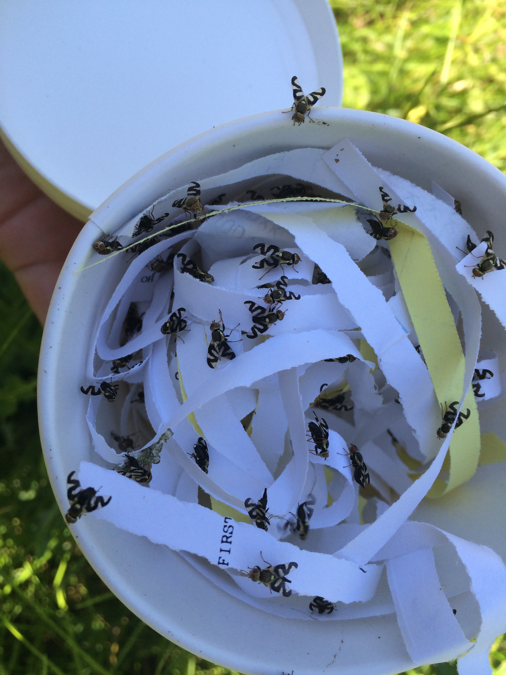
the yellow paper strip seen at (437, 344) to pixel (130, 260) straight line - 58 mm.
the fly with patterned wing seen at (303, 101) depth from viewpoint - 123 mm.
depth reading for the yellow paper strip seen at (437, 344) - 139 mm.
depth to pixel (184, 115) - 169 mm.
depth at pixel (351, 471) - 145 mm.
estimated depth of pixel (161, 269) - 148 mm.
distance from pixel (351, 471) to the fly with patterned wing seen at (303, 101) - 69 mm.
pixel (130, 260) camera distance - 138 mm.
